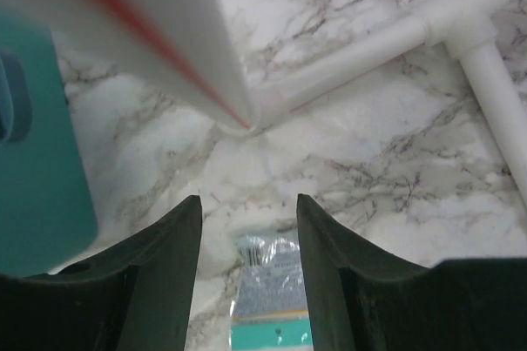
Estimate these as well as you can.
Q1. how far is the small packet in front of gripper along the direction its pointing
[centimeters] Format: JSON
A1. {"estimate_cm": 0.7}

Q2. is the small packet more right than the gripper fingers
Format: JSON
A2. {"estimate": true}

